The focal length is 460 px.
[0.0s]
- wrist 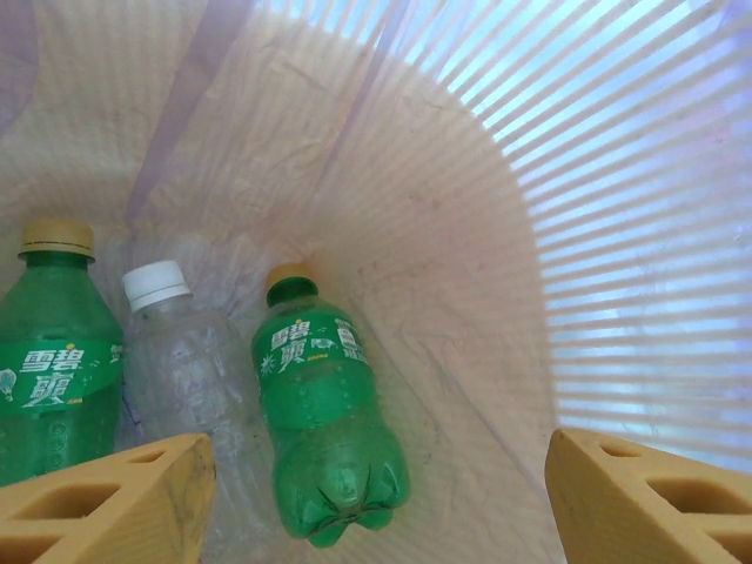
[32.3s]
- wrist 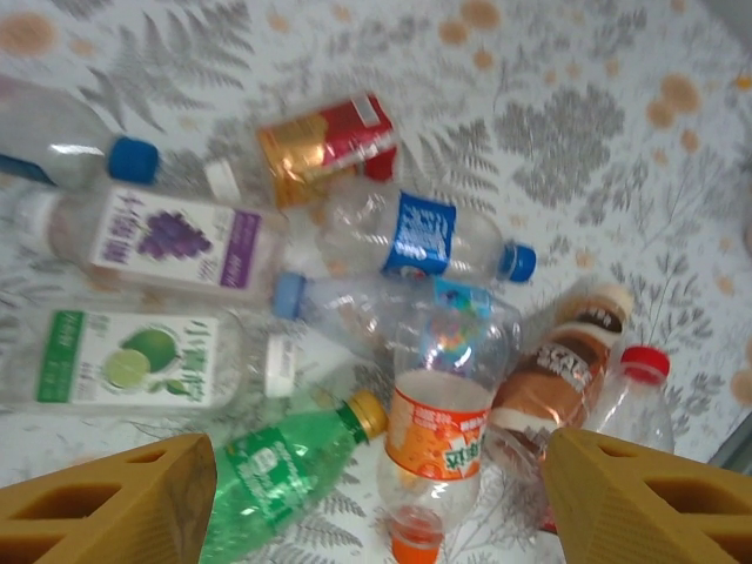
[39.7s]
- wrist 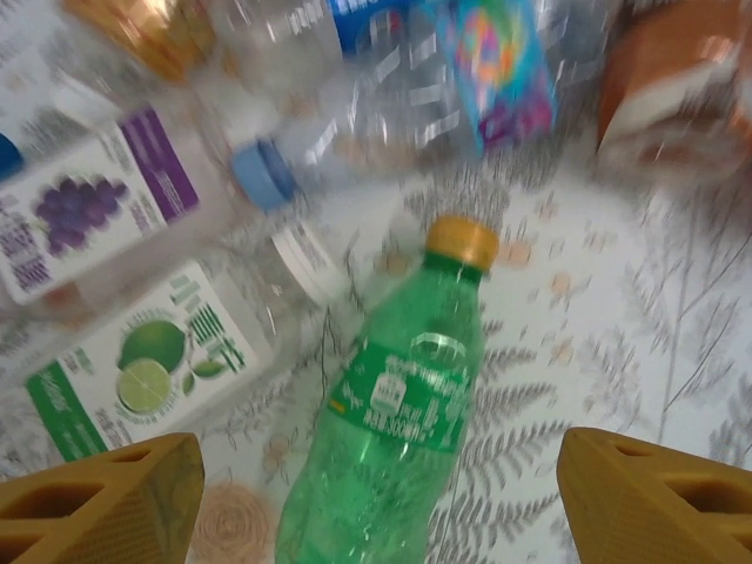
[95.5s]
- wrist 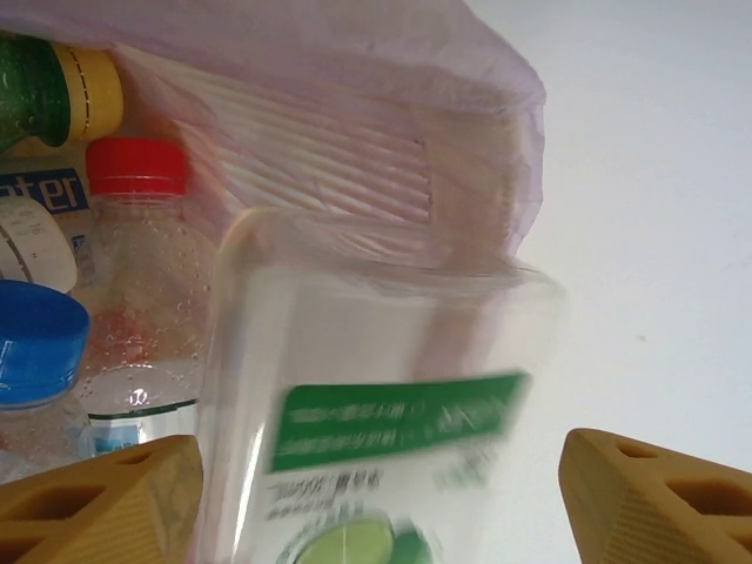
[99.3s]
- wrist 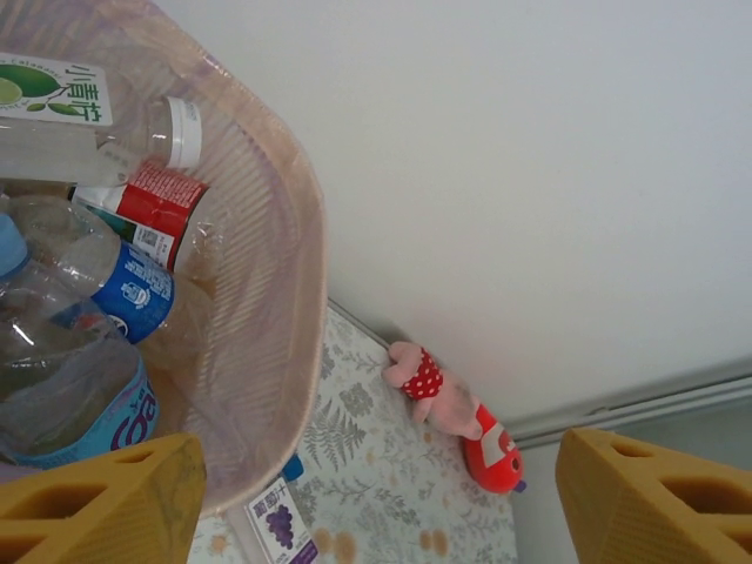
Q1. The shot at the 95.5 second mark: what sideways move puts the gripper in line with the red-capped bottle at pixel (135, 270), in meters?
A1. 0.091 m left

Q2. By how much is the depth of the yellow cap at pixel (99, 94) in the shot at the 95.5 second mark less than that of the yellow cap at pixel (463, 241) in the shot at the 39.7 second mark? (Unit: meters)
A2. 0.043 m

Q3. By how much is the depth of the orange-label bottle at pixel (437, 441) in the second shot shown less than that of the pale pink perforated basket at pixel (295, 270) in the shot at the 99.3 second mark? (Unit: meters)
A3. 0.048 m

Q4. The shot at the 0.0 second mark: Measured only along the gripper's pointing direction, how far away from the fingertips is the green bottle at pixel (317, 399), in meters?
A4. 0.101 m

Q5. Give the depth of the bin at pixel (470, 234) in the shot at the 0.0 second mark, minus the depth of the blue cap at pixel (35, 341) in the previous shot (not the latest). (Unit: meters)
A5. 0.079 m

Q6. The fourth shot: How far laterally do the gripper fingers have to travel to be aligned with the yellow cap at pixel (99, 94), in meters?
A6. 0.087 m left

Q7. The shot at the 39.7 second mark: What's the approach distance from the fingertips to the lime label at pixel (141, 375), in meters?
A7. 0.087 m

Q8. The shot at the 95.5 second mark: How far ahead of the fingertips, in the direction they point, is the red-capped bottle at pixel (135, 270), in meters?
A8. 0.087 m

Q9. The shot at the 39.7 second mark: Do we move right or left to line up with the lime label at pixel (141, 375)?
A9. left

